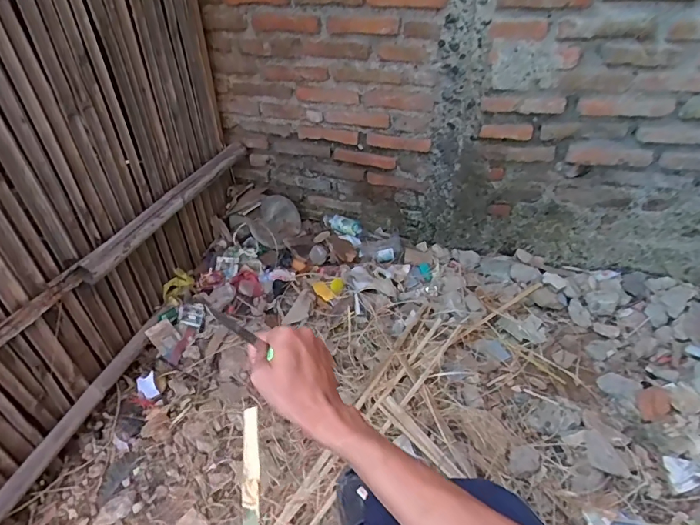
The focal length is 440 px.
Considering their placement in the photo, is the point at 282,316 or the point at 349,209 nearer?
the point at 282,316

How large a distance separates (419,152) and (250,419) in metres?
1.228

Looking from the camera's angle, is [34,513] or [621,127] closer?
[34,513]

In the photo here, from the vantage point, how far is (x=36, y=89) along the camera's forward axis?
0.883 meters

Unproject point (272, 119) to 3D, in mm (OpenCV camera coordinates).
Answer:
(-285, -517, 1590)

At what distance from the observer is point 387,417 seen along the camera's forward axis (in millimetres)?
1087

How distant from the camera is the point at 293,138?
5.244 feet

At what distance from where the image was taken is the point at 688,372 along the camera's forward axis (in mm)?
1307

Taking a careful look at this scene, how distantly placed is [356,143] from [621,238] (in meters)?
0.922

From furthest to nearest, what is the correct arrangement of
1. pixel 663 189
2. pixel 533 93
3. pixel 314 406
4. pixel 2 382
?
pixel 663 189 > pixel 533 93 > pixel 2 382 > pixel 314 406

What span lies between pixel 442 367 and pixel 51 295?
990mm

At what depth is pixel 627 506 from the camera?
39.65 inches

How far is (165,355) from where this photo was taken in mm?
1268

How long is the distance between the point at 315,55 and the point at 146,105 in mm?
547

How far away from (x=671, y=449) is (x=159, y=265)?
56.93 inches

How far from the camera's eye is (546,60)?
1252 mm

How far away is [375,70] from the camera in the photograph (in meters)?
1.363

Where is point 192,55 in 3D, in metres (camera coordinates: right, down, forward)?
(-0.490, -0.641, 1.338)

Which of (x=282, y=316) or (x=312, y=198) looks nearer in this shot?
(x=282, y=316)

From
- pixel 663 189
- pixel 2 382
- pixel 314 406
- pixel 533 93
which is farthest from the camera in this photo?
pixel 663 189

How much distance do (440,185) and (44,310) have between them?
1.183m

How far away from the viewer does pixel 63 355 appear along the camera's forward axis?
1027mm

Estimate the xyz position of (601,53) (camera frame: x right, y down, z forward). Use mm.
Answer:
(665, -558, 1240)
